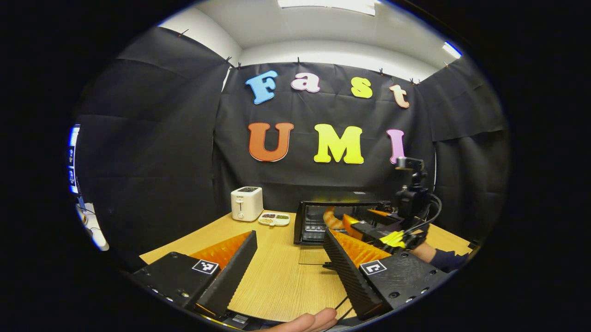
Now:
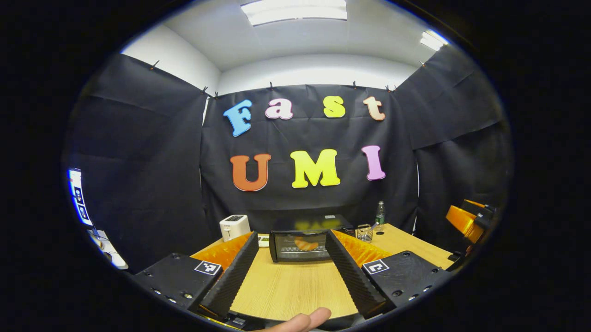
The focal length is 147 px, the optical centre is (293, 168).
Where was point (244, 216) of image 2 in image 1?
[259, 189]
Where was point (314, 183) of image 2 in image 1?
[337, 159]
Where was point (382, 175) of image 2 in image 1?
[404, 160]
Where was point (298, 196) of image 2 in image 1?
[319, 171]
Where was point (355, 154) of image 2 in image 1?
[379, 136]
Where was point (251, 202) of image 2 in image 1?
[266, 174]
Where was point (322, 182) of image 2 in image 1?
[345, 159]
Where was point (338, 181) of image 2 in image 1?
[361, 160]
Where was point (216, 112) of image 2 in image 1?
[238, 81]
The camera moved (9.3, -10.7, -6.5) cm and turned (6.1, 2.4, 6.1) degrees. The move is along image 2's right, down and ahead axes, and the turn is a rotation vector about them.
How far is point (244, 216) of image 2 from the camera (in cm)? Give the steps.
Same point in image 1: (259, 189)
Lens distortion: too large to triangulate
Depth ≈ 77.1 cm
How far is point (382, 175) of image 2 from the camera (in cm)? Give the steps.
Same point in image 1: (404, 160)
Lens distortion: too large to triangulate
Depth ≈ 89.6 cm
